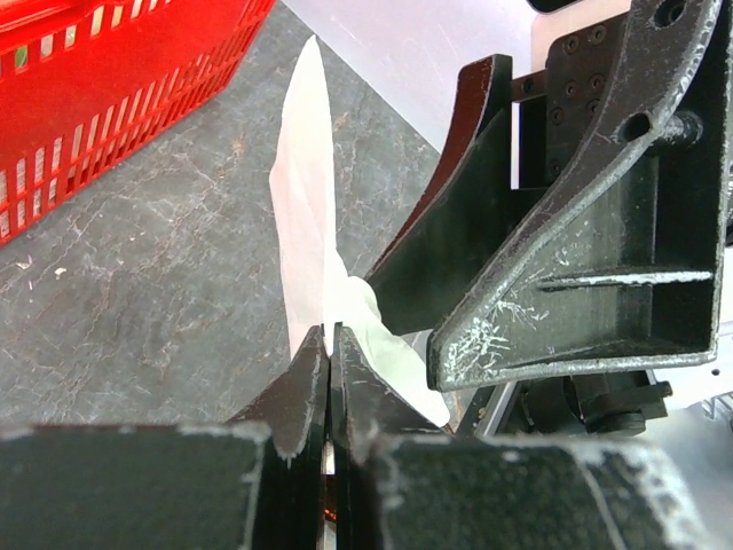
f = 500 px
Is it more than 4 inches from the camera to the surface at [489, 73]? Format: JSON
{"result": true}
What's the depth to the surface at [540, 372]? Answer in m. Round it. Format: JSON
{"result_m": 0.13}
